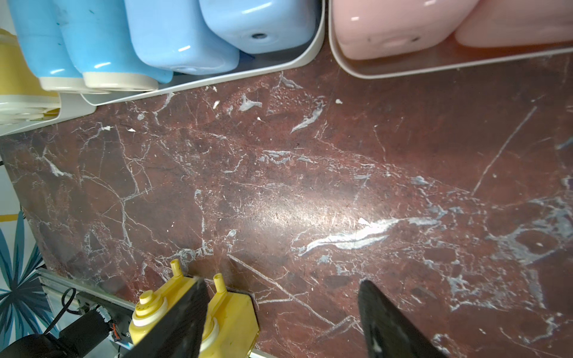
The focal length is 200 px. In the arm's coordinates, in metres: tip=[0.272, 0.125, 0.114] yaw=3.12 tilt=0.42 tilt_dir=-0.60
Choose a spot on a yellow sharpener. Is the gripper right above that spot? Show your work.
Yellow sharpener: at (231, 326)
Spot straight below the gripper: (323, 206)
Gap right in the image ≈ -0.088 m
Gap up in the image ≈ -0.133 m
Image right, in the arm's axes = (cos(yaw), sin(yaw)) = (cos(3.12), sin(3.12)) = (-1.000, 0.022)
Image up, in the arm's axes = (-sin(yaw), cos(yaw)) = (-0.022, -1.000)
Move = gap right × image right + gap up × image up = -0.088 × (-1.000, 0.022) + (-0.133) × (-0.022, -1.000) = (0.091, 0.131) m
New position = tip + move = (0.272, 0.125) + (0.091, 0.131) = (0.363, 0.256) m
Distance to move = √(0.091² + 0.131²) = 0.160 m
Lined up (within 0.02 m)? 0.160 ≥ 0.02, so no
